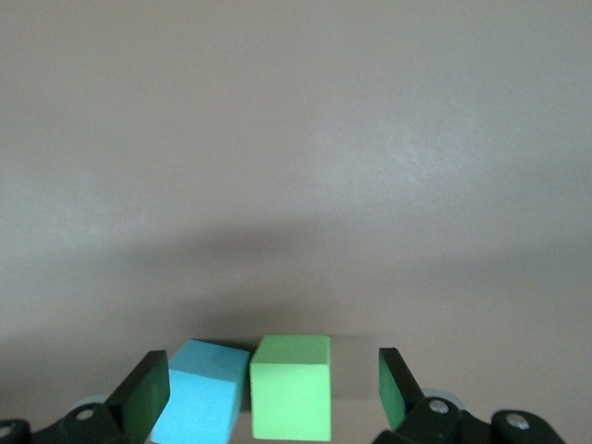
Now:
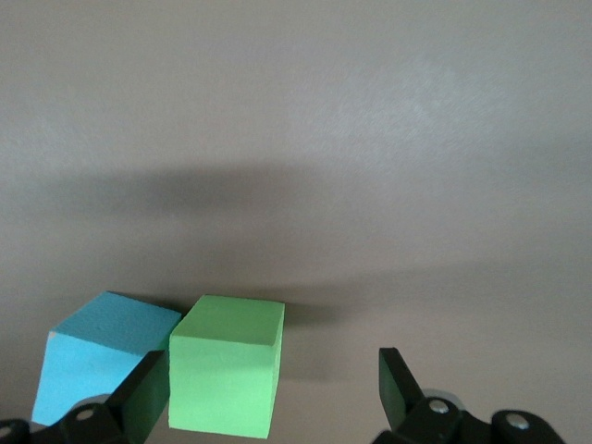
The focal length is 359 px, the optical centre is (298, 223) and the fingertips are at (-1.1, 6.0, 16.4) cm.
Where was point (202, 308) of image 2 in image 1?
[268, 343]
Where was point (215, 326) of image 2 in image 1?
[280, 355]
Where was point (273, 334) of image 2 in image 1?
[325, 357]
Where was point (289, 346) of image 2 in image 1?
[338, 369]
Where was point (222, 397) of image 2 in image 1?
[292, 409]
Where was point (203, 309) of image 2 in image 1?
[269, 344]
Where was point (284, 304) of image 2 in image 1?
[329, 337]
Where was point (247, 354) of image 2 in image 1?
[307, 373]
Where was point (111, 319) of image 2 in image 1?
[201, 358]
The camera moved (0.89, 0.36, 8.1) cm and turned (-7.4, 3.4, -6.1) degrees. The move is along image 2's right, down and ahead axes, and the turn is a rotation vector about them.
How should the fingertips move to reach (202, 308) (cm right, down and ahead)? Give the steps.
In image 1: (268, 343)
Lens distortion: small
Corrected for the turn = (268, 343) rotated by (7.4, -3.4, 6.1) degrees = (238, 289)
Shift in x = 238 − 202 = 36 px
Pixels from centre = 238 − 298 = -60 px
Depth = (focal length × move right − pixels from centre × move ahead) / shift = (359 × 0.89 − (-60) × 8.1) / 36 = (319.51 − (-486)) / 36 = 805.51 / 36 = 22.4 cm
Right of the camera = (x − centre x) × depth / focal length = (202 − 298) × 22.4 / 359 = -6.0 cm
Down from the camera = (y − centre y) × depth / focal length = (308 − 223) × 22.4 / 359 = 5.3 cm
Offset = (right, down, depth) − fingertips = (-6.0, 5.3, 22.4) − (-1.1, 6.0, 16.4) = (-4.9, -0.7, 6.0) cm
Between the fingers? no
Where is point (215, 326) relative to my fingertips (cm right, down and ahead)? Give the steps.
In image 1: (280, 355)
Lens distortion: small
Corrected for the turn = (280, 355) rotated by (7.4, -3.4, 6.1) degrees = (249, 301)
Shift in x = 249 − 215 = 34 px
Pixels from centre = 249 − 298 = -49 px
Depth = (focal length × move right − pixels from centre × move ahead) / shift = (359 × 0.89 − (-49) × 8.1) / 34 = (319.51 − (-396.9)) / 34 = 716.41 / 34 = 21.1 cm
Right of the camera = (x − centre x) × depth / focal length = (215 − 298) × 21.1 / 359 = -4.9 cm
Down from the camera = (y − centre y) × depth / focal length = (326 − 223) × 21.1 / 359 = 6.1 cm
Offset = (right, down, depth) − fingertips = (-4.9, 6.1, 21.1) − (-1.1, 6.0, 16.4) = (-3.8, 0.1, 4.7) cm
Between the fingers? no
